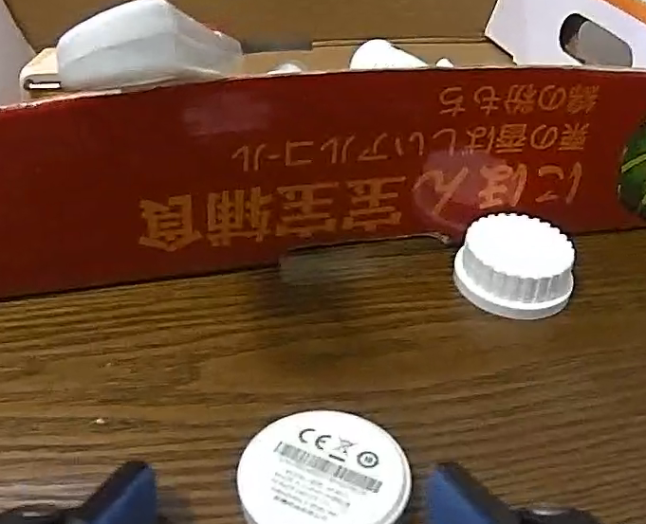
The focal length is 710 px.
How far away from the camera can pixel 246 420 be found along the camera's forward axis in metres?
0.186

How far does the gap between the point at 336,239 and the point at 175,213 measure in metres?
0.055

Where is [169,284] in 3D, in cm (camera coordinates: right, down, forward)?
(-5.1, 0.7, 23.2)

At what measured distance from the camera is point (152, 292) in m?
0.228

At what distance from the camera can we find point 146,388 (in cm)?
19.4

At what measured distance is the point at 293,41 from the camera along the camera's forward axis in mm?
422

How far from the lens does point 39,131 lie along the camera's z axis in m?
0.187

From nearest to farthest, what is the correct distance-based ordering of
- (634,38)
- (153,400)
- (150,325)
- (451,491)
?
(451,491), (153,400), (150,325), (634,38)

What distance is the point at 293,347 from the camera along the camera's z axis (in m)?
0.210

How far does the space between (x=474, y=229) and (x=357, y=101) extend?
6.1cm

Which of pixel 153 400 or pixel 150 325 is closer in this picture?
pixel 153 400

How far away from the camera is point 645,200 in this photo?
0.259m

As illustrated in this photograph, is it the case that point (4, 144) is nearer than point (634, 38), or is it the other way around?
point (4, 144)

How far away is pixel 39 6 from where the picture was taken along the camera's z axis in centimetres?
37.0

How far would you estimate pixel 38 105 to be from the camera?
0.182 m

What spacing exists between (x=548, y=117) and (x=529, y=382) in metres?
0.088

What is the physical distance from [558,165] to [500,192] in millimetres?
23

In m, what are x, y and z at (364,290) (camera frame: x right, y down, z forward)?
(0.014, 0.009, 0.233)

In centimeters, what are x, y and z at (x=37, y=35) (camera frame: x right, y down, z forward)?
(-16.6, -13.6, 38.0)

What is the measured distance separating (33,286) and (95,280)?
0.021 metres

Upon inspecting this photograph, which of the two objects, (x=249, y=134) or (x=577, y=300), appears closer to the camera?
(x=249, y=134)

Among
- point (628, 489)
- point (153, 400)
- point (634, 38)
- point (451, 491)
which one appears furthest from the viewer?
point (634, 38)

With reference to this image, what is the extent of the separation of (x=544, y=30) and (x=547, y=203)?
7.27 inches
